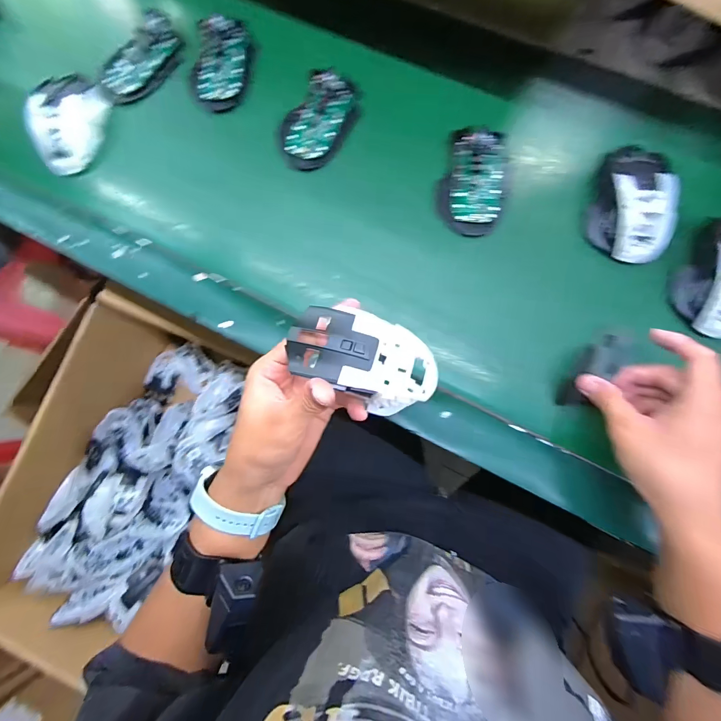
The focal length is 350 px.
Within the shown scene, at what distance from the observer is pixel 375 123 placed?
1.307ft

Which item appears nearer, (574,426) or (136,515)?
(574,426)

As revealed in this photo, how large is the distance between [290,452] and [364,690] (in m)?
0.15

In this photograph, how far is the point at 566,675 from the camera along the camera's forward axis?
0.931ft

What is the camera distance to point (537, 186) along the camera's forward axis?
15.72 inches

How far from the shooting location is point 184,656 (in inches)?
11.65

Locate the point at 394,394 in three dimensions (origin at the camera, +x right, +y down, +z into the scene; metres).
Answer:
(0.025, 0.024, 0.250)

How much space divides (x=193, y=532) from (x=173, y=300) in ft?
0.79

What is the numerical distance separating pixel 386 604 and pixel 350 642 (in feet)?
0.15

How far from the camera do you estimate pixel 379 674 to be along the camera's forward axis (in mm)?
231

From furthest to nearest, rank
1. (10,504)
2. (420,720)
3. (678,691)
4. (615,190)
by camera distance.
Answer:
(10,504) > (615,190) > (678,691) > (420,720)

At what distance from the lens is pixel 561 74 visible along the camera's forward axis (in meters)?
0.53

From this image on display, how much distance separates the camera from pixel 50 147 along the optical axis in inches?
15.61

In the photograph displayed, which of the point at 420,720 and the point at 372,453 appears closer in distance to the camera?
the point at 420,720

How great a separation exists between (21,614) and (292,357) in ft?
2.30

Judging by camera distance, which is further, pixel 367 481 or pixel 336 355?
pixel 367 481

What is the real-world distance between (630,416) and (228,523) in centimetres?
33.3

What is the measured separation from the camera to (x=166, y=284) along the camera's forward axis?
1.271 ft

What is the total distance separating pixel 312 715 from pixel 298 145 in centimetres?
49.0

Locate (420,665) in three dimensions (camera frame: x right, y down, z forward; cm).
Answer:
(4.3, 21.9, 25.2)

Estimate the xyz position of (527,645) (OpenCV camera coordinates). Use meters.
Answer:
(0.143, 0.245, 0.301)

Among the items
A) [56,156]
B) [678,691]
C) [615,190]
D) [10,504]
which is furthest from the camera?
[10,504]

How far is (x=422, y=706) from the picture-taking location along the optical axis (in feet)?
0.73
